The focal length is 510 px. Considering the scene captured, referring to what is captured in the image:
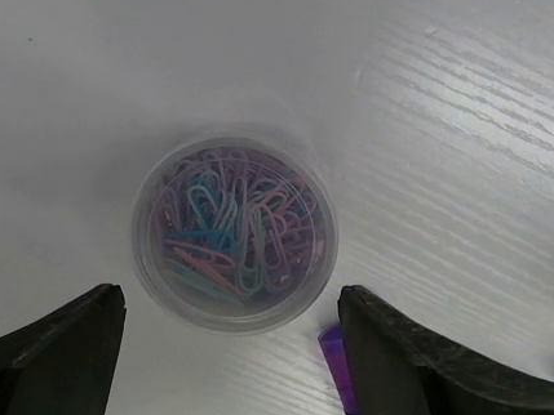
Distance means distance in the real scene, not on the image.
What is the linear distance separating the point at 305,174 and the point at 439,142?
0.049 m

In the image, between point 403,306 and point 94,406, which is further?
point 403,306

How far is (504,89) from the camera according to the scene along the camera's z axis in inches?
7.13

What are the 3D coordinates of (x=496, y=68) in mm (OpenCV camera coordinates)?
(75, -47, 180)

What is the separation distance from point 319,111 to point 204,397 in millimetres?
121

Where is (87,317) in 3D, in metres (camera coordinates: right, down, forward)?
(-0.045, 0.026, 0.116)

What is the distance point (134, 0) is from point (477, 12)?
117 mm

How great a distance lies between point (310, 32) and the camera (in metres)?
0.179

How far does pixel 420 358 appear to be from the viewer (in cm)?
8.8

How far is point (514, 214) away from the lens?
0.187 meters

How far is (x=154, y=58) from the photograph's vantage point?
0.181 m

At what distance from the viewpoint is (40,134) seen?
185mm

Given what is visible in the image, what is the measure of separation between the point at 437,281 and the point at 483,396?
130mm

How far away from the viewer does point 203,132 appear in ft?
0.605

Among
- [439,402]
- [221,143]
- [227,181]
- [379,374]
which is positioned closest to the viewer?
[439,402]

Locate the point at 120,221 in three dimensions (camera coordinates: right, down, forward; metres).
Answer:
(-0.060, 0.005, 0.190)

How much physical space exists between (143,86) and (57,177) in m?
0.048

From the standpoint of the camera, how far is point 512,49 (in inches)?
7.06

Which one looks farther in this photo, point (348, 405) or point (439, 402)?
point (348, 405)

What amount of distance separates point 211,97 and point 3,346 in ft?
0.379

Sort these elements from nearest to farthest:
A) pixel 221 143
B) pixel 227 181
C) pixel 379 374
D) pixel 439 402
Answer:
pixel 439 402 → pixel 379 374 → pixel 227 181 → pixel 221 143

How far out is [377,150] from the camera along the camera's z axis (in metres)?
0.184

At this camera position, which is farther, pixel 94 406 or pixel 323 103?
pixel 323 103
